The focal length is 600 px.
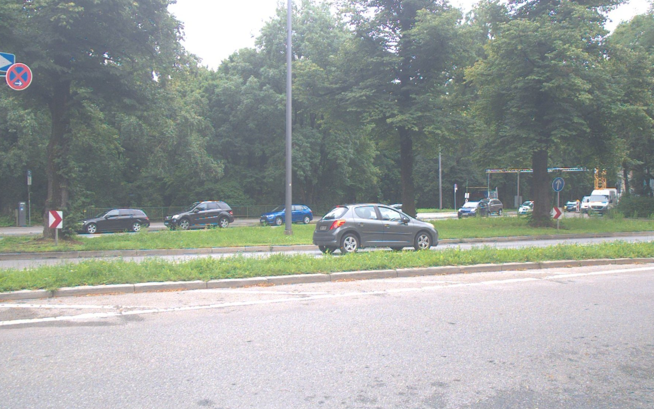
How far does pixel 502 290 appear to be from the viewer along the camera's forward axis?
10.0 metres

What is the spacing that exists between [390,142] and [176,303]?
75.9 ft

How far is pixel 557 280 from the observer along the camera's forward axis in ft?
36.6

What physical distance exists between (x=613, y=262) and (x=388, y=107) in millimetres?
14602

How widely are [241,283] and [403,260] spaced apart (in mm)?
3515

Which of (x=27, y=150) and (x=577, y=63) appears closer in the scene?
(x=577, y=63)

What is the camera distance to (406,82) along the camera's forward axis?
28950 mm

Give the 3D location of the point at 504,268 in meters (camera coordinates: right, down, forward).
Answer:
(3.74, 1.29, 12.55)

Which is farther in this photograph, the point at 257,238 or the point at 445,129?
the point at 445,129

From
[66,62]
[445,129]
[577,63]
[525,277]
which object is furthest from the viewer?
[445,129]

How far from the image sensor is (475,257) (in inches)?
498

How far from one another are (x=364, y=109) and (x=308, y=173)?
77.1 ft

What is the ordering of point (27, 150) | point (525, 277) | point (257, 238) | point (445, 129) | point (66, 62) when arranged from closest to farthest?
point (525, 277) < point (66, 62) < point (257, 238) < point (445, 129) < point (27, 150)

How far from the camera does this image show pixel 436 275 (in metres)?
11.8

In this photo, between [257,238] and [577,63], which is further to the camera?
[577,63]

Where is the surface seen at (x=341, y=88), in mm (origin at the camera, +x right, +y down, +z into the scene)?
(717, -5363, 28877)

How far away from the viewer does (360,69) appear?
1184 inches

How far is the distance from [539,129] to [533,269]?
53.1ft

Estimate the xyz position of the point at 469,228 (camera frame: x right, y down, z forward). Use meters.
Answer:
(6.69, 1.07, 28.10)

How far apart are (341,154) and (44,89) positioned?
3356 centimetres

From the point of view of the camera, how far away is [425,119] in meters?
30.4

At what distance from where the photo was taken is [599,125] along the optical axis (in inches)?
1126

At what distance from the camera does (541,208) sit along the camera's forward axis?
29.4m
